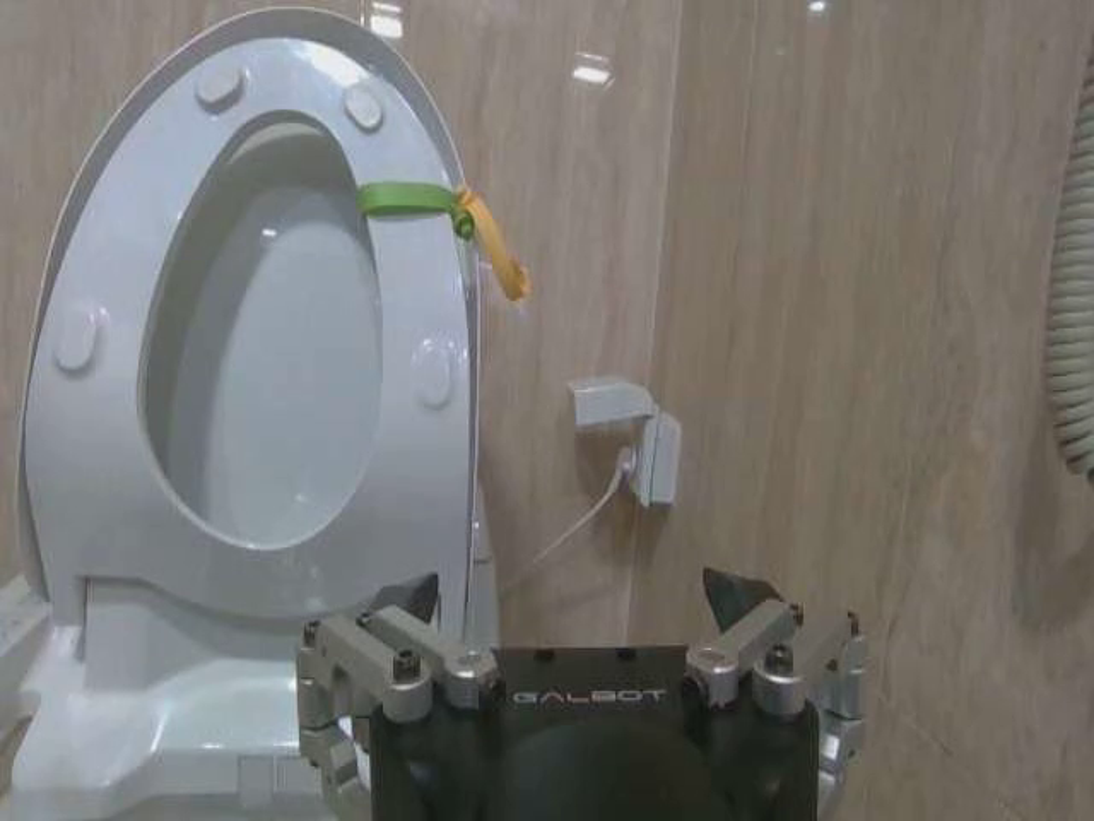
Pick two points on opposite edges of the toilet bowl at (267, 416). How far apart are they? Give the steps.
True size ≈ 37.2 cm
Opposite edges: (24, 409), (475, 423)
Apparent size = sqrt((475 - 24)^2 + (423 - 409)^2) = 451 px
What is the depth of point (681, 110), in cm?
80.9
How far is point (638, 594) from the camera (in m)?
0.794
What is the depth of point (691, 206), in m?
0.758
